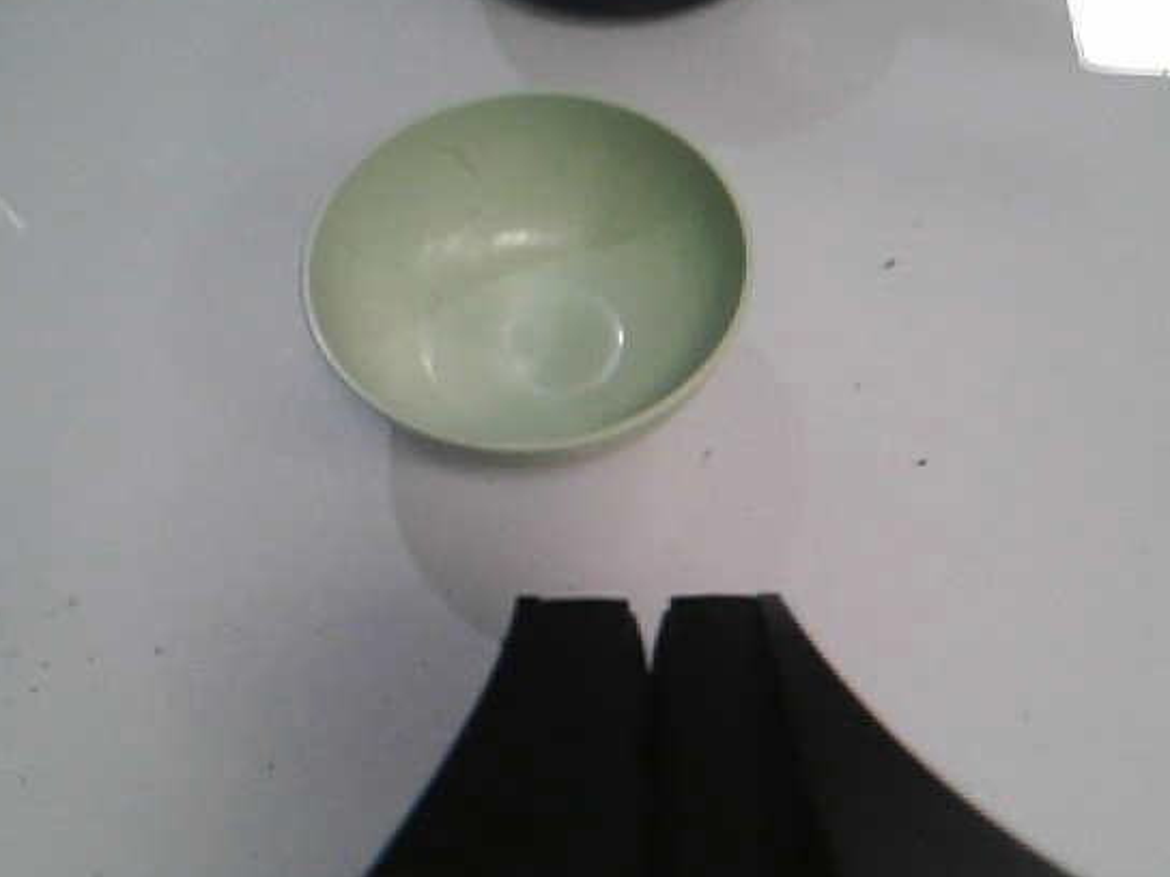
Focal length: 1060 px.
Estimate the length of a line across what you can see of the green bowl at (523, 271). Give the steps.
Physical size ≈ 13.6 cm
Edges: (304, 274), (747, 274)
Size in pixels = 747 − 304 = 443 px
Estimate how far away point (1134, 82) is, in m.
0.442
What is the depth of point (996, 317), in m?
0.385
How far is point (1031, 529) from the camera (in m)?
0.345
